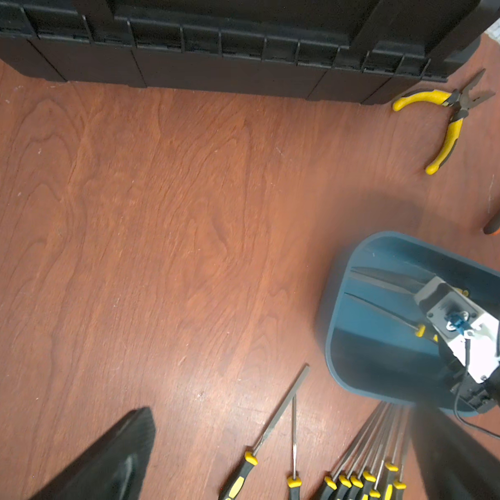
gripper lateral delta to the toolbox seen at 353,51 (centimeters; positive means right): 5.5
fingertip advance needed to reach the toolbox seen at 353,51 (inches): 8.2
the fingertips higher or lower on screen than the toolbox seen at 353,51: lower
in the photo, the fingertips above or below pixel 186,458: above
